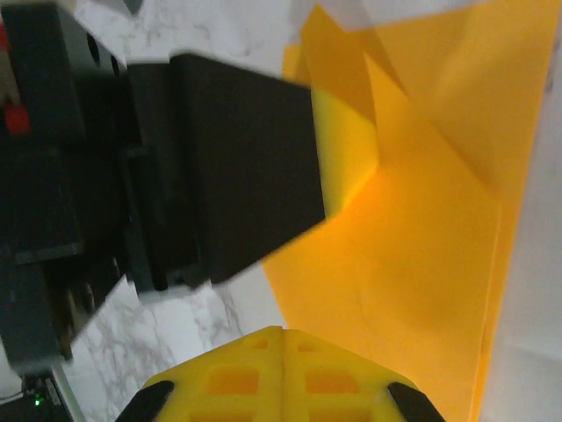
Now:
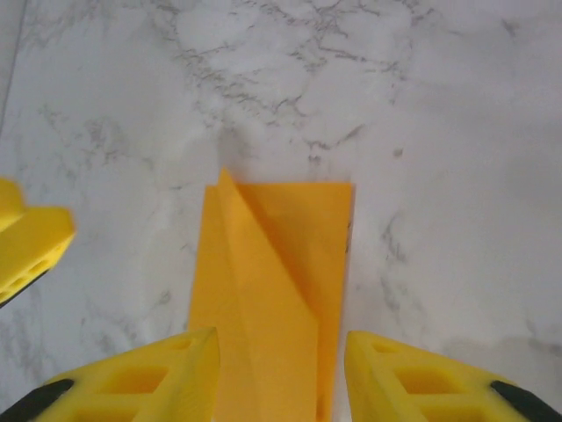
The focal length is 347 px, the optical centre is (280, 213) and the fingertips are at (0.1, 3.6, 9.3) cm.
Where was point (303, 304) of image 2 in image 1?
[475, 179]
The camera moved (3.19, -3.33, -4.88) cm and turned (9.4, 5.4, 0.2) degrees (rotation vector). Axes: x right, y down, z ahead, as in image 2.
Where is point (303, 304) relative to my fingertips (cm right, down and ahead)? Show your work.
Match in image 1: (475, 179)
Lens distortion: small
With the camera's turn undone = (475, 179) rotated by (-9.4, -5.4, -0.2) degrees = (434, 236)
Shift in x = 434 - 303 = 131 px
Pixels from centre = 434 - 280 = 154 px
Depth = (focal length * move right - pixels from centre * move ahead) / shift = (347 * 3.19 - 154 * (-4.88)) / 131 = (1106.93 - (-751.52)) / 131 = 1858.45 / 131 = 14.2 cm
Right of the camera = (x - centre x) * depth / focal length = (303 - 280) * 14.2 / 347 = 0.9 cm
Down from the camera = (y - centre y) * depth / focal length = (304 - 213) * 14.2 / 347 = 3.7 cm
From the fingertips = (right, down, depth) - fingertips = (0.9, 3.7, 14.2) - (0.1, 3.6, 9.3) = (0.8, 0.1, 4.9) cm
Would closing now pinch that exact spot? no
